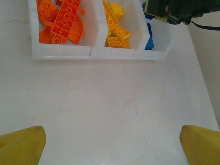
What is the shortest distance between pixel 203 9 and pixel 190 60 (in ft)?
1.199

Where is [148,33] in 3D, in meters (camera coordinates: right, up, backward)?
(0.092, 0.119, -0.326)

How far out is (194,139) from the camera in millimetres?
79

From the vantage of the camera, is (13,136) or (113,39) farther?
(113,39)

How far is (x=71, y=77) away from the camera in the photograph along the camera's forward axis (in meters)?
0.281

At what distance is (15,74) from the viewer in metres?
0.229

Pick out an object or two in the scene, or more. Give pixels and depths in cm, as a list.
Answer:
- containers [69, 51]: 24.9 cm

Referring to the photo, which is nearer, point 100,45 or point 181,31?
point 100,45

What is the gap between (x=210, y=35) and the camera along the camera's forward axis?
0.630m

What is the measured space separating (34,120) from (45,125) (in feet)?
0.067

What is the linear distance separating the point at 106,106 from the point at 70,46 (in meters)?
0.151

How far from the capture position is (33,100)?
23.4 centimetres

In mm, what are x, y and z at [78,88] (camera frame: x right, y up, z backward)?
(-66, -12, -284)

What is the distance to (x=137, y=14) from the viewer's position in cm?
33.3

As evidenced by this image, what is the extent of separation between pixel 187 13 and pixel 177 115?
30.6cm

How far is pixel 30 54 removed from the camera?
0.818ft

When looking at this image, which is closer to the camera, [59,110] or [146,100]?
[59,110]

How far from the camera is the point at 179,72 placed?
0.509m
